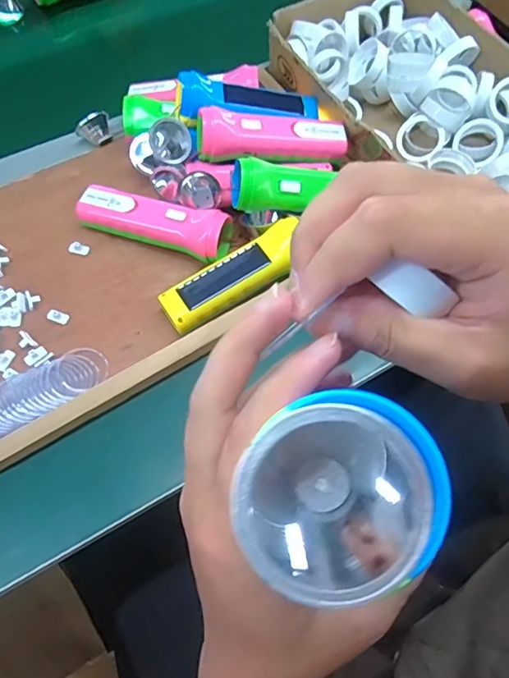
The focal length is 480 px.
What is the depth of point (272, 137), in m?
0.477
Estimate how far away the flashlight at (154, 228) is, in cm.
49.5
